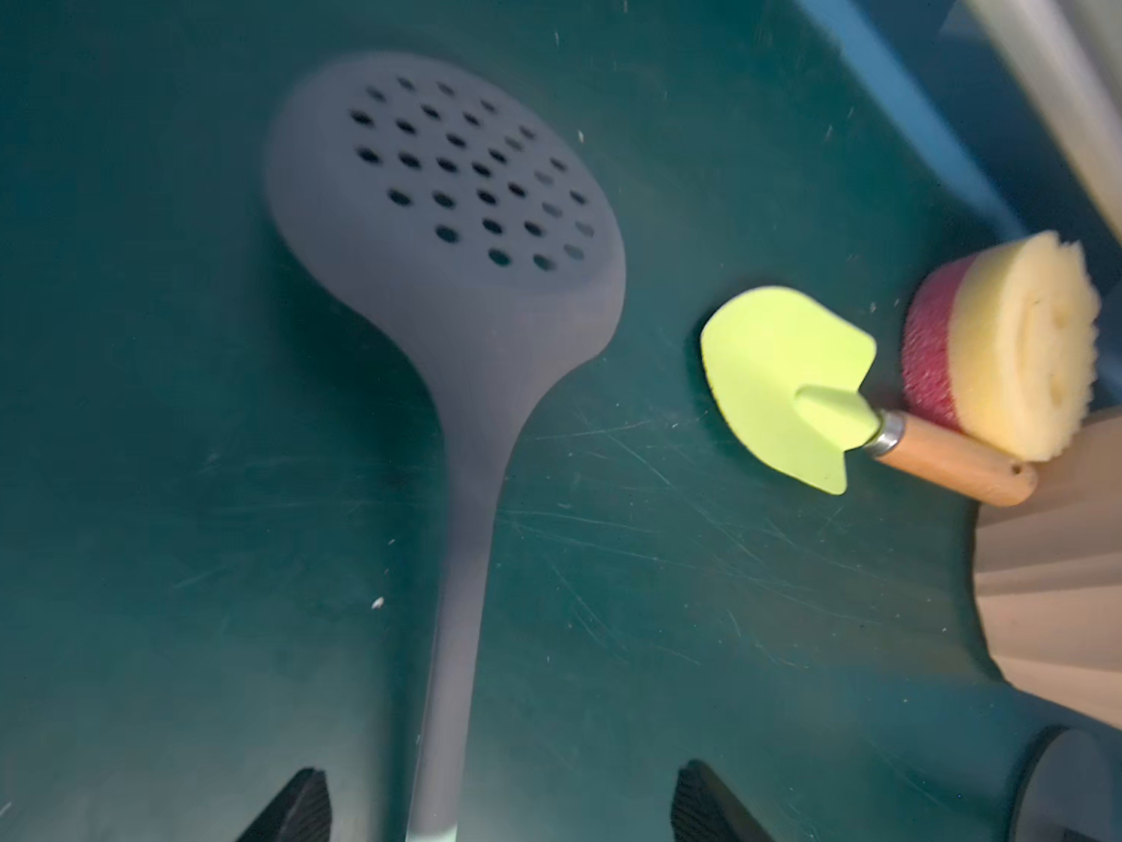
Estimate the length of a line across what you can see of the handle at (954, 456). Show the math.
Actual span ≈ 2.4 cm
Edges: (943, 486), (963, 435)
Span in the image = √((963 − 943)² + (486 − 435)²) = 55 px
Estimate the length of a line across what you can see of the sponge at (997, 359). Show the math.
Actual span ≈ 9.1 cm
Edges: (992, 445), (1006, 244)
Span in the image = √((1006 − 992)² + (445 − 244)²) = 201 px
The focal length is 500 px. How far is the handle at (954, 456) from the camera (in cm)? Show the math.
Depth = focal length × actual span ÷ span in the image = 500 × 2.4 ÷ 55 = 21.8 cm
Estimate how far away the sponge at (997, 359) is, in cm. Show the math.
Depth = focal length × actual span ÷ span in the image = 500 × 9.1 ÷ 201 = 22.6 cm
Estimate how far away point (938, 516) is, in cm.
27.6
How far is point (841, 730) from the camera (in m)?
0.24
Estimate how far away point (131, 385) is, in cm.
13.3
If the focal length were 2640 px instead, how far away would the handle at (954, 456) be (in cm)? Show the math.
Depth = focal length × actual span ÷ span in the image = 2640 × 2.4 ÷ 55 = 115.2 cm
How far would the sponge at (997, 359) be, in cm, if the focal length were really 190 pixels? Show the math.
Depth = focal length × actual span ÷ span in the image = 190 × 9.1 ÷ 201 = 8.6 cm
